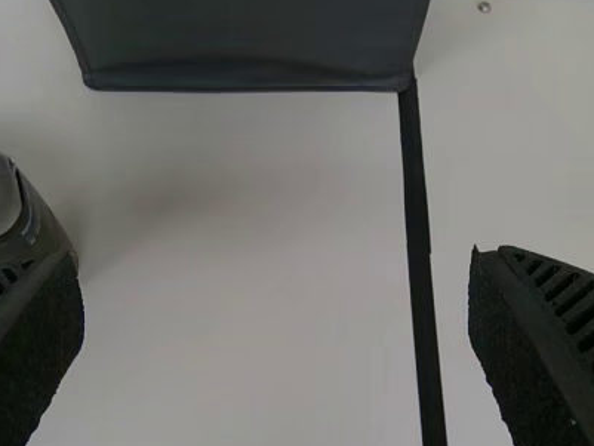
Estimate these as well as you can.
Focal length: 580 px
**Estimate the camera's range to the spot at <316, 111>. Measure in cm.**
52.5 cm

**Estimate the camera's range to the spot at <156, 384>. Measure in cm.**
41.8 cm

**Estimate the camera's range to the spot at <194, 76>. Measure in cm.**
51.5 cm

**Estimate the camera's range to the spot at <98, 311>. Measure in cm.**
44.1 cm

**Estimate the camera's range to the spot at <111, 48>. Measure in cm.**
49.0 cm

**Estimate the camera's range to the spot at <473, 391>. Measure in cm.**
41.9 cm

